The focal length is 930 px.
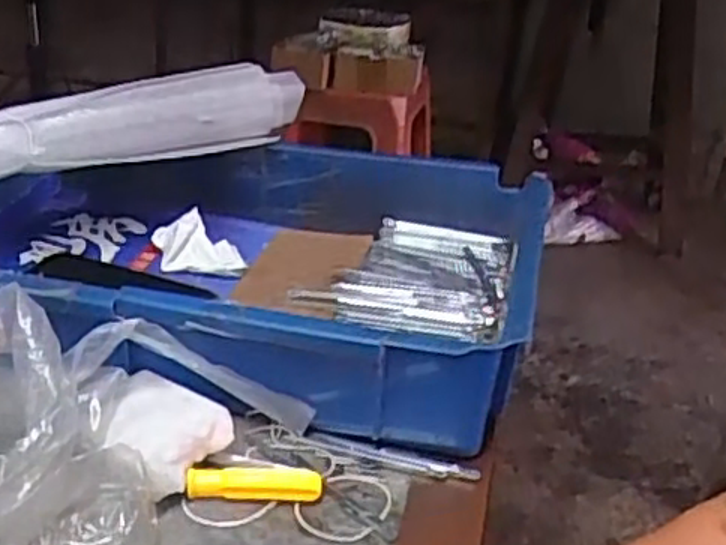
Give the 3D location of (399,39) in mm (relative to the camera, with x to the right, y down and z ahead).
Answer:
(55, -397, 1629)

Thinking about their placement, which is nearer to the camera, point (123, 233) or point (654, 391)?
point (123, 233)

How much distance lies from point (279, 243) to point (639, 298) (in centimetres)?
131.6

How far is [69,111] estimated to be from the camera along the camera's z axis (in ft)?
2.046

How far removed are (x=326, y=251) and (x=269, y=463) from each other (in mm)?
257

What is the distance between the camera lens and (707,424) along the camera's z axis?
5.162 feet

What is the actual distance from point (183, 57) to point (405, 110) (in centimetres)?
96.7

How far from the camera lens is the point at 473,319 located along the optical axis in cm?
60.9

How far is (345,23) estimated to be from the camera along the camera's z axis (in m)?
1.659

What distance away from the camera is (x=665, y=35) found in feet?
6.381

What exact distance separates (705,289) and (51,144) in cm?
160.4

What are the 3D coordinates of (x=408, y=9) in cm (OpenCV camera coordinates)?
(7.1, -45.7, 166.7)

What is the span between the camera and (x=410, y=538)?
18.04 inches

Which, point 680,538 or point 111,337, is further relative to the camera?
point 111,337

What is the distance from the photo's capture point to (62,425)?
0.429m

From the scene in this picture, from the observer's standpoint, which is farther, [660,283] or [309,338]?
[660,283]

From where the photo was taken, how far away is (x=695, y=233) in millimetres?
2134

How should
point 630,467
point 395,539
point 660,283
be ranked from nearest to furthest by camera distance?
point 395,539 → point 630,467 → point 660,283

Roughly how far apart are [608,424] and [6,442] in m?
1.230

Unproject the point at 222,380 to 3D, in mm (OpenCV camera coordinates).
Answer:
(-78, 59, 502)

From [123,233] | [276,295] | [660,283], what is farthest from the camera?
[660,283]

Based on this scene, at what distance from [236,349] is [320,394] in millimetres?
59

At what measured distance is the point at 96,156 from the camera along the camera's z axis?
63.7 cm
